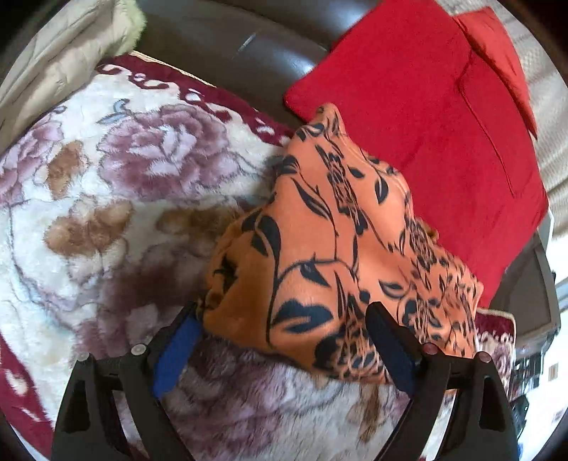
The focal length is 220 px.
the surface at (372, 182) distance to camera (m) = 0.205
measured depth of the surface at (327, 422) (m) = 0.124
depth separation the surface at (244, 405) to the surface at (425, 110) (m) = 0.175
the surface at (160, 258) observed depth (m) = 0.119
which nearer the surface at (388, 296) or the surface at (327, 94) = surface at (388, 296)
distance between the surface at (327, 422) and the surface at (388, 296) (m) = 0.112
